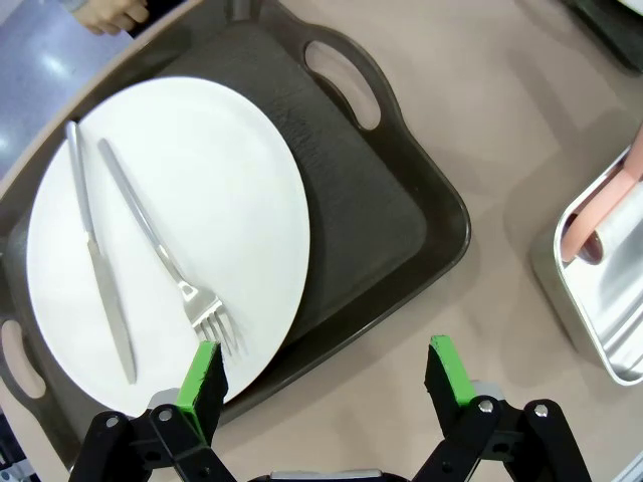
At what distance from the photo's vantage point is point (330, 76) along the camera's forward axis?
10.07 inches

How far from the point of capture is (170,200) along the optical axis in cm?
24.5

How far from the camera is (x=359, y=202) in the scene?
0.240 meters

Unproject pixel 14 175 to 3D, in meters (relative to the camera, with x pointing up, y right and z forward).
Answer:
(0.078, -0.335, 0.294)

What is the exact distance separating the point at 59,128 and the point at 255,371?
0.271 meters

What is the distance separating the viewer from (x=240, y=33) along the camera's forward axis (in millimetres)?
264

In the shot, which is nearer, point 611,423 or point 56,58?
point 611,423

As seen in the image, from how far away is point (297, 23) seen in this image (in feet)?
0.783

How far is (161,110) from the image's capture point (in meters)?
0.249

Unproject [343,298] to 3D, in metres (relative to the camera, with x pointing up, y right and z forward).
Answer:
(-0.034, 0.015, 0.234)

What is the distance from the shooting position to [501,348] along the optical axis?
0.222 m

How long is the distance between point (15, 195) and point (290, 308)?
301 mm

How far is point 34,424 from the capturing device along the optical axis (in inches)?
10.31

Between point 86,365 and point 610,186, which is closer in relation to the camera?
point 610,186

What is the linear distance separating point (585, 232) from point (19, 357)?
0.486 meters

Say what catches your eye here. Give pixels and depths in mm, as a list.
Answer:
- steel knife [95,266]: 247 mm

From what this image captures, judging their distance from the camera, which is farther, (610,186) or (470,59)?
(470,59)

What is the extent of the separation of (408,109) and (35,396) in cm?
42.8
